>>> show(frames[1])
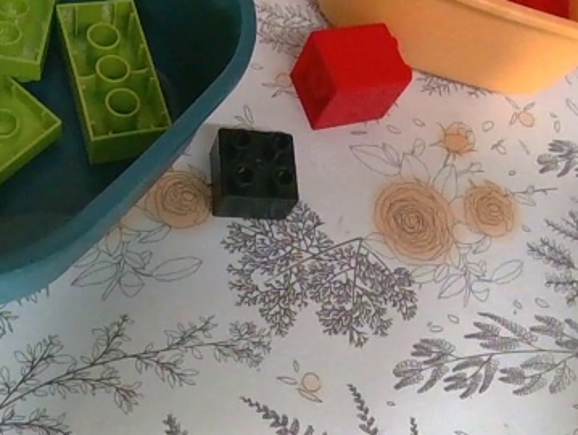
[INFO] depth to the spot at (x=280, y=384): 238 mm.
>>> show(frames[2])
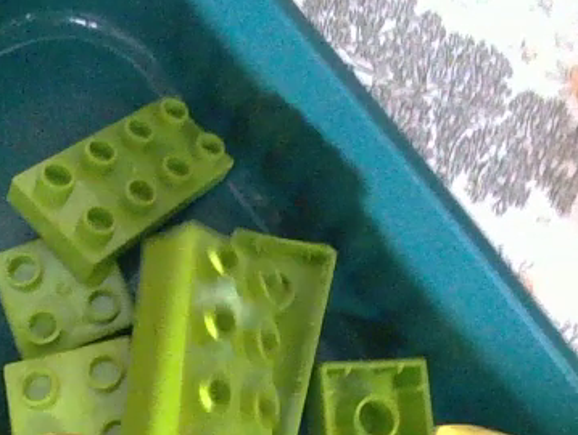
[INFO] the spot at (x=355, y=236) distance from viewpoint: 184 mm.
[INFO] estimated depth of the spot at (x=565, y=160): 252 mm.
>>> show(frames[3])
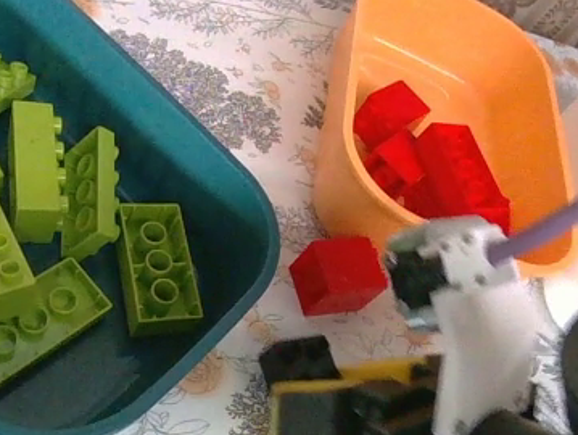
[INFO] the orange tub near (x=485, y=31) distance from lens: 506 mm.
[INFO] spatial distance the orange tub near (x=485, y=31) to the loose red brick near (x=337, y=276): 277 mm.
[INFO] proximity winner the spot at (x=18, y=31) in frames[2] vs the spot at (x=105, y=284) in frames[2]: The spot at (x=105, y=284) in frames[2].
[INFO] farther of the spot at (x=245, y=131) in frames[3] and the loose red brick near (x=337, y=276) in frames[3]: The spot at (x=245, y=131) in frames[3].
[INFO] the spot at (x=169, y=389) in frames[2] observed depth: 126 mm.
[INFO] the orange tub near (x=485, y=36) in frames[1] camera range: 285 mm.
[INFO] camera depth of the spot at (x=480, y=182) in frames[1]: 309 mm.
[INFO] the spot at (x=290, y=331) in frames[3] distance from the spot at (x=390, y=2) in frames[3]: 280 mm.
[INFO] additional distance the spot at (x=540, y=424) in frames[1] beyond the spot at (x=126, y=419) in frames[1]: 50 mm.
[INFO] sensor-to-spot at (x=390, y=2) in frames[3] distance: 489 mm.
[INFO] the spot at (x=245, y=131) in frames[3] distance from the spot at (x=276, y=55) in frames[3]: 85 mm.
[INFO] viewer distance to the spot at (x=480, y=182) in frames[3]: 386 mm.
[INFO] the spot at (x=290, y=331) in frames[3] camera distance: 342 mm.
